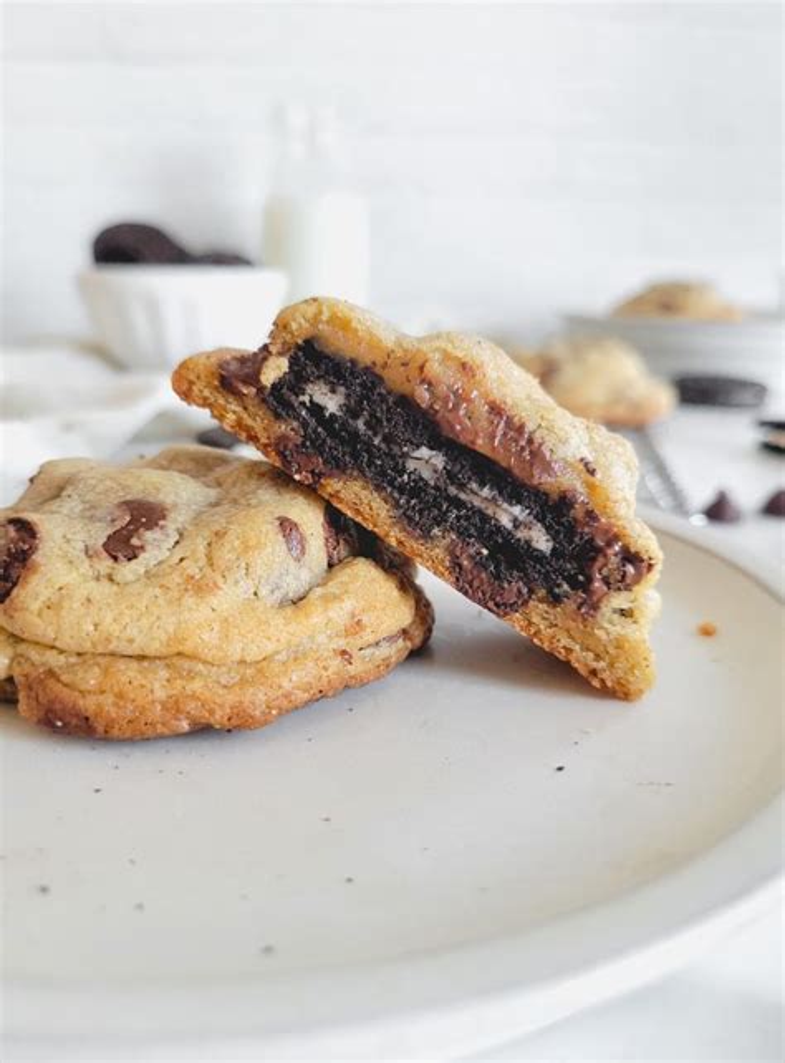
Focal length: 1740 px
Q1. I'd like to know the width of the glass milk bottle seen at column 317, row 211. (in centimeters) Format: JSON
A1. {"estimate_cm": 6.0}

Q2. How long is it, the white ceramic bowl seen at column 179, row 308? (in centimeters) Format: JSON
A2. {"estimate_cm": 9.2}

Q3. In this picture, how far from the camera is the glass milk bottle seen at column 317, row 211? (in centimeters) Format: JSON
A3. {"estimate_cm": 99.8}

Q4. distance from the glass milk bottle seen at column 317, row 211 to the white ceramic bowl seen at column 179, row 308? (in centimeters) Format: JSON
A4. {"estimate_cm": 20.4}

